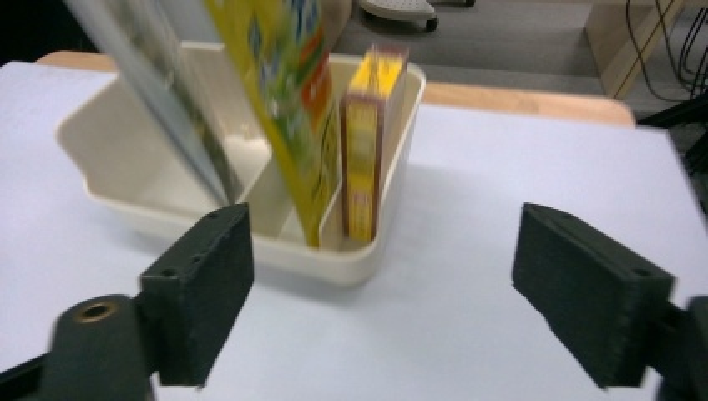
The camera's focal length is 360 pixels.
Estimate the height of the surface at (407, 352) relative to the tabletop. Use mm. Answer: 0 mm
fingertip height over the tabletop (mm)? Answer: 140 mm
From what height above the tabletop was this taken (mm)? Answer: 231 mm
